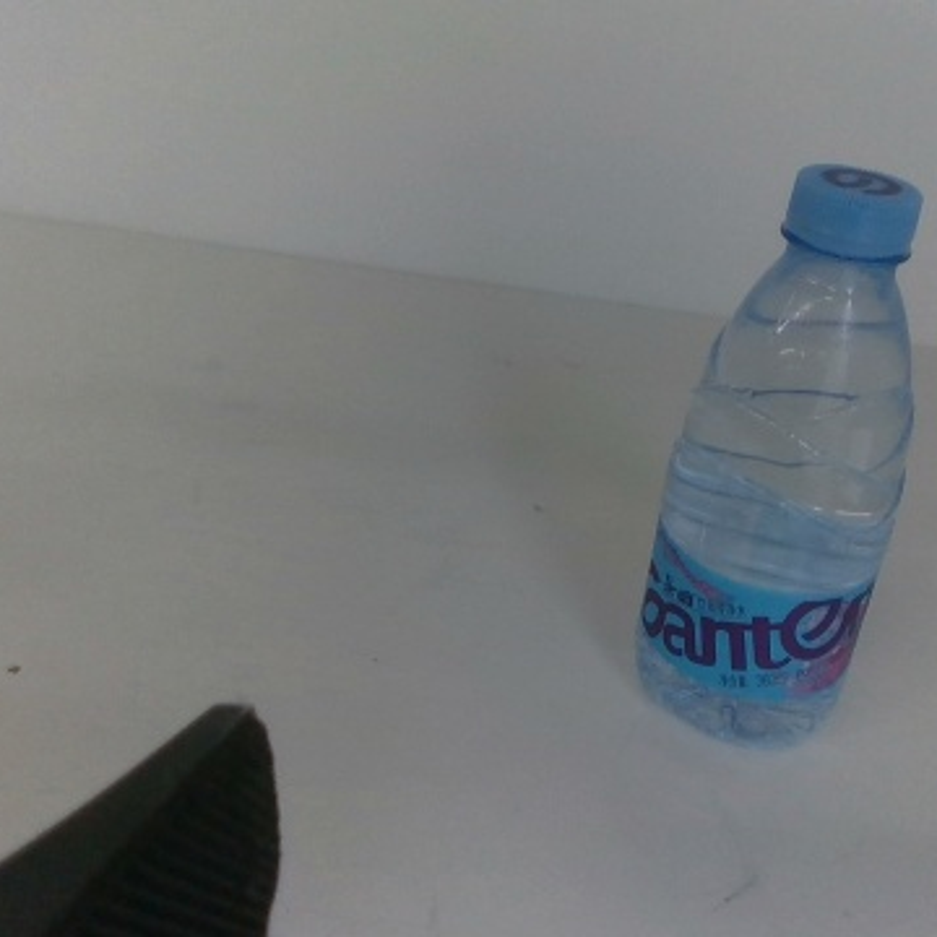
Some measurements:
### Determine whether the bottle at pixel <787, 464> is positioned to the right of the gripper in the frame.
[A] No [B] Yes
[B]

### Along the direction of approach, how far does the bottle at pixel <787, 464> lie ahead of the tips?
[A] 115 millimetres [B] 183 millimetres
[B]

